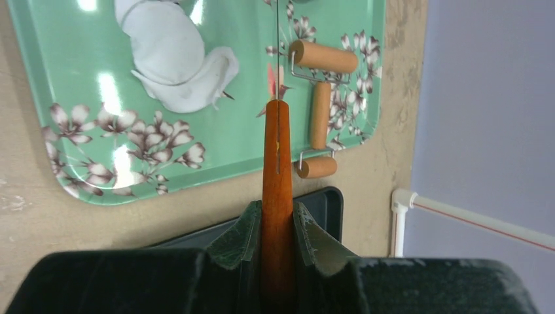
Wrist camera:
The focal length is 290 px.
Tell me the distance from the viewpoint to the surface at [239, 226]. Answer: 0.106 m
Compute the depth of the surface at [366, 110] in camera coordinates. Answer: 0.489 m
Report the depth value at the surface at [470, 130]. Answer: 0.555 m
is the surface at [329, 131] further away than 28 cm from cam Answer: yes
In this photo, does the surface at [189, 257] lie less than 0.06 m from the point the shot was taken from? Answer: yes
